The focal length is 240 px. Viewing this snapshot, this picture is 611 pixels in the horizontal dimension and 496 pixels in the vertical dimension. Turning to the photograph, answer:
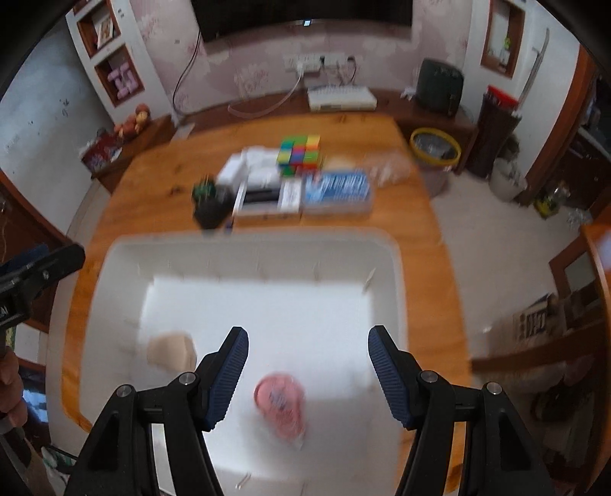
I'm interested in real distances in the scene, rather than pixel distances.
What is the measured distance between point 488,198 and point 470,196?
0.491 ft

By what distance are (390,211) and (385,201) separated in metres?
0.019

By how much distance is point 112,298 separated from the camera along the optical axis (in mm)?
205

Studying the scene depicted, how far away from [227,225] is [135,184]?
31.8cm

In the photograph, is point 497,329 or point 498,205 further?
point 498,205

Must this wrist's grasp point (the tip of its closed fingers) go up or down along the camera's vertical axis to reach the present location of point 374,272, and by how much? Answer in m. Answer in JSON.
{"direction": "up", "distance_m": 0.034}

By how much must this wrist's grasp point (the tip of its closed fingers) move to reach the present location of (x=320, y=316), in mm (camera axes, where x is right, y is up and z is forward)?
(10, -13, 117)

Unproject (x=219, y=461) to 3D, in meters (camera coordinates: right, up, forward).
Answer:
(-0.100, -0.212, 0.181)

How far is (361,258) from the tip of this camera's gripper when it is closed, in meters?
0.104

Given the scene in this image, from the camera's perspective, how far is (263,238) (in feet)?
0.647

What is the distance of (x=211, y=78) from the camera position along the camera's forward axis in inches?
36.64

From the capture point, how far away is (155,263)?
250 mm

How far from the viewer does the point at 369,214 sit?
300 mm

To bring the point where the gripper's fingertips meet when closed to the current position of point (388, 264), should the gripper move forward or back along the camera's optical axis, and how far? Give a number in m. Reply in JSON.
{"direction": "forward", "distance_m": 0.059}

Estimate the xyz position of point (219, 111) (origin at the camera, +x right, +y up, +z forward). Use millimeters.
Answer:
(-519, 911, 1062)

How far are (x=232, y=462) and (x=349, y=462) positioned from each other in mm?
125

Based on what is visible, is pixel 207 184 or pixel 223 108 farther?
pixel 223 108

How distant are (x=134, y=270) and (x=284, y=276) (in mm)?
198

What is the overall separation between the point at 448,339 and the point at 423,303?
0.171 feet

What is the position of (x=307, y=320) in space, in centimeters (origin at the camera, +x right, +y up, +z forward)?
(-0.2, -5.3, 24.6)

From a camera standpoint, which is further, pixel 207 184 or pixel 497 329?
pixel 497 329

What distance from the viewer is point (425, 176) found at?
3.159 ft

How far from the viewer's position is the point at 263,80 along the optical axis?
1004mm

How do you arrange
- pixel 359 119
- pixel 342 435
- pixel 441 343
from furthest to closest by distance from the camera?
pixel 359 119 > pixel 441 343 > pixel 342 435

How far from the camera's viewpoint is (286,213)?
0.290 metres

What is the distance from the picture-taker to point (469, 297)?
87.4 cm

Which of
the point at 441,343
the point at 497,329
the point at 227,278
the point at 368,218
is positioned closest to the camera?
the point at 441,343
